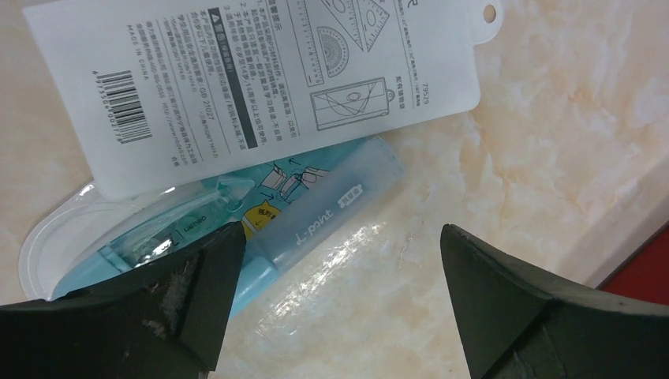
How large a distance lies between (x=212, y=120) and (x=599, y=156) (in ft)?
0.69

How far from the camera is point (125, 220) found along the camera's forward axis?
0.484 ft

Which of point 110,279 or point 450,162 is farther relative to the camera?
point 450,162

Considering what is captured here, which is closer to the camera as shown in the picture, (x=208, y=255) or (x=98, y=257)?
(x=208, y=255)

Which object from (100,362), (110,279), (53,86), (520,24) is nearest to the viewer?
(100,362)

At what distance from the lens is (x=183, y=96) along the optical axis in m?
0.13

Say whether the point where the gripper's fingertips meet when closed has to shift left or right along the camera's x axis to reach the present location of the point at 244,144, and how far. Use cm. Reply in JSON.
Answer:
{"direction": "left", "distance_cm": 4.0}

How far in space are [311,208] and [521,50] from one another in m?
0.13

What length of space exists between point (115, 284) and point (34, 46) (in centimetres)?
10.8

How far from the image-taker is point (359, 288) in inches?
7.28

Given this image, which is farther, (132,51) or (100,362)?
(132,51)

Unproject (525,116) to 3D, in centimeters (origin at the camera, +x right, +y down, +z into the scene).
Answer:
(9.8, -3.9, 17.9)

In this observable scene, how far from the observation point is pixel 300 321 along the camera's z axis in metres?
0.18

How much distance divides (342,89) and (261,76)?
3.4cm

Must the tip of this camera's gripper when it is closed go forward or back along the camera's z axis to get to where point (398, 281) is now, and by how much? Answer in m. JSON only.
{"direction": "forward", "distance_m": 0.040}

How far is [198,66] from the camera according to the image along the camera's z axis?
132mm

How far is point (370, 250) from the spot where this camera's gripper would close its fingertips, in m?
0.04

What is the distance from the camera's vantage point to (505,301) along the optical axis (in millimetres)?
90

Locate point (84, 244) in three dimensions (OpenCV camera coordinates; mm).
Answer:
(-112, 24, 148)

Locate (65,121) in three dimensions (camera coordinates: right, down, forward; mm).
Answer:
(-110, -27, 135)

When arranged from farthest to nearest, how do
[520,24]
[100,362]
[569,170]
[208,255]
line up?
[569,170] > [520,24] > [208,255] > [100,362]

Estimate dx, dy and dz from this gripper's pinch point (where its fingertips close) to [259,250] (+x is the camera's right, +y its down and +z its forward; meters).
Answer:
(-0.035, 0.007, -0.003)

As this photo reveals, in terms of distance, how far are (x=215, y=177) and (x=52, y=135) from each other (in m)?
0.07

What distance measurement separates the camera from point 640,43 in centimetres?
18.3

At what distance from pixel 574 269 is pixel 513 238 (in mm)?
56

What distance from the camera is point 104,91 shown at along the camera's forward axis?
128 millimetres

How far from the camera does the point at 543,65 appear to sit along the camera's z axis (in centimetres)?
17.4
